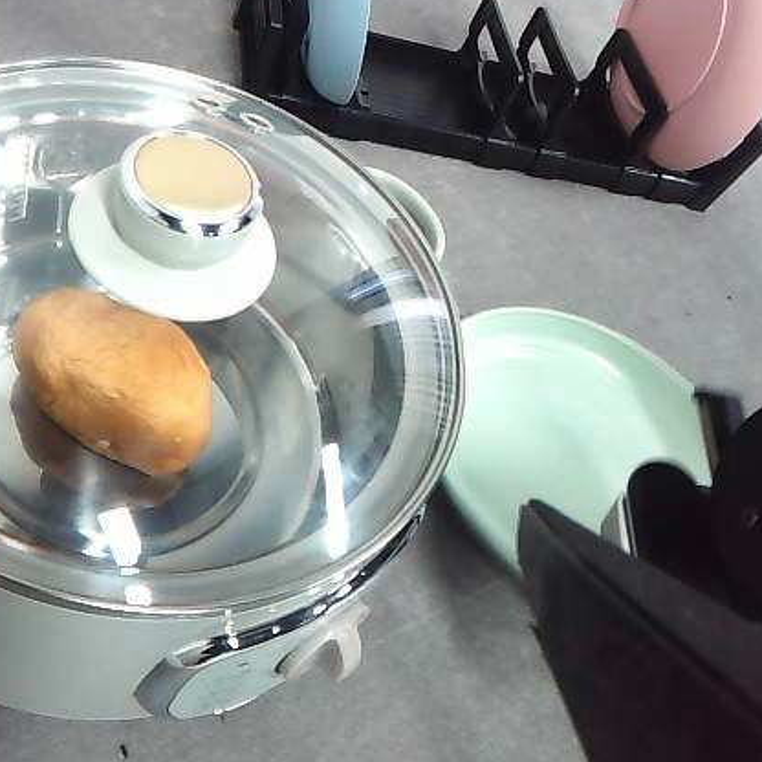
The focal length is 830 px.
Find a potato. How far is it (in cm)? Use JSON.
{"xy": [114, 372], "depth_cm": 32.5}
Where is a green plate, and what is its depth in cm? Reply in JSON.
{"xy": [574, 405], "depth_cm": 53.2}
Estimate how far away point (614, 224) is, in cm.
65.9
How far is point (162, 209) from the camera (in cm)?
25.4
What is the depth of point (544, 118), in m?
0.665
